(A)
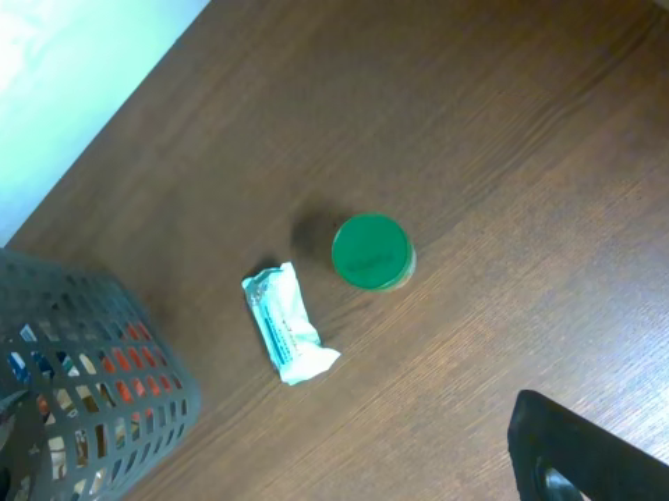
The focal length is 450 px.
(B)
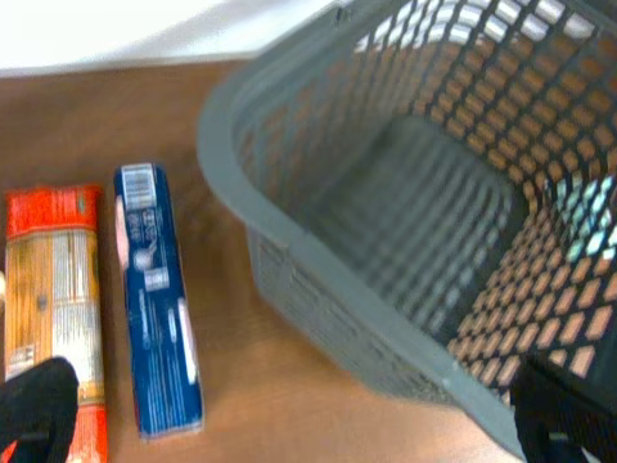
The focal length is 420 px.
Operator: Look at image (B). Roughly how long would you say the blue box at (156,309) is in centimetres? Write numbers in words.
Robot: twenty-seven centimetres
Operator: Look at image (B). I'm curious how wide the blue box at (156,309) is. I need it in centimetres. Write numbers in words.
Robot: five centimetres
